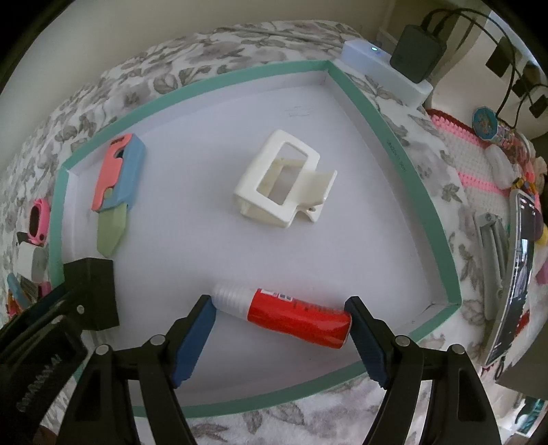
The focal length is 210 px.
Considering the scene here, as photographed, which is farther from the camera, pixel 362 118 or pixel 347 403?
pixel 362 118

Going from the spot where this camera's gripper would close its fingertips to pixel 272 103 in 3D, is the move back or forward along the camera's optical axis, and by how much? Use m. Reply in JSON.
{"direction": "forward", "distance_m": 0.026}

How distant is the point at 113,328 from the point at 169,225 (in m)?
0.096

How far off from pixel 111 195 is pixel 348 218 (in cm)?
17.2

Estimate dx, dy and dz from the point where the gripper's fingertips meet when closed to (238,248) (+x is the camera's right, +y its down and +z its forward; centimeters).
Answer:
(-2.5, -3.2, 0.0)

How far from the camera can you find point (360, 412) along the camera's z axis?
0.107m

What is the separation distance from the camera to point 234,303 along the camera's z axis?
10.3 centimetres

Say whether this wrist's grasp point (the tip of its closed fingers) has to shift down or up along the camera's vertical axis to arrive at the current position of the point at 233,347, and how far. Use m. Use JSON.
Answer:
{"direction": "down", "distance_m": 0.029}

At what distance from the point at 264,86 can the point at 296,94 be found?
3.0 centimetres

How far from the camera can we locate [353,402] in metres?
0.109

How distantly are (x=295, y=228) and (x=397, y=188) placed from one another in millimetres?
85

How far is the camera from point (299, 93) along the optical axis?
0.159 m

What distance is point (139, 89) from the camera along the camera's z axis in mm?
160

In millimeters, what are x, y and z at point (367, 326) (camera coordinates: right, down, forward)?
(39, 37, 81)

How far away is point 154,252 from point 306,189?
0.355ft

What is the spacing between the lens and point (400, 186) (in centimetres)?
13.3

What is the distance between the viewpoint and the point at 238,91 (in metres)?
0.152

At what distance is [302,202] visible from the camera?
0.111m

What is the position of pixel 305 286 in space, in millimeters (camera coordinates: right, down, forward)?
(17, 27, 125)

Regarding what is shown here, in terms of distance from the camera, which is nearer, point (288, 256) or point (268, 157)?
point (268, 157)

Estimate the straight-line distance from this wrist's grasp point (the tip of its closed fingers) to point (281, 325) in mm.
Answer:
31

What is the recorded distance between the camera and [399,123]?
0.160 metres

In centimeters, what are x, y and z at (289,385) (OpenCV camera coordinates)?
(0.7, 8.6, 10.4)

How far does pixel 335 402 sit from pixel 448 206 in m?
0.185

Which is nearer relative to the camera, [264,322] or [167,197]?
[264,322]
